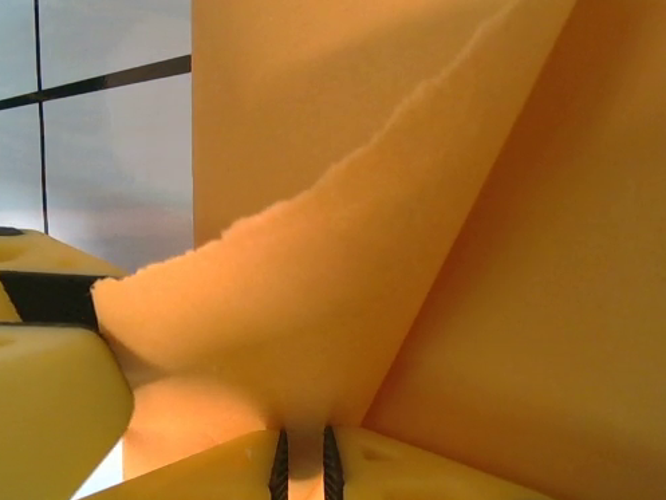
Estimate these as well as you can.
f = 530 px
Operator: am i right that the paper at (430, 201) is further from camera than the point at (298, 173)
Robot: no
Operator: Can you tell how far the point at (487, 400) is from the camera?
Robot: ~78mm
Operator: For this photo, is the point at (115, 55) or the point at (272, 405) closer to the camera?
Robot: the point at (272, 405)
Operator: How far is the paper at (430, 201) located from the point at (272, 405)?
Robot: ~43mm
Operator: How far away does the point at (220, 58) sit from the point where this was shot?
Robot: ~109mm
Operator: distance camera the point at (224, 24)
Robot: ~107mm
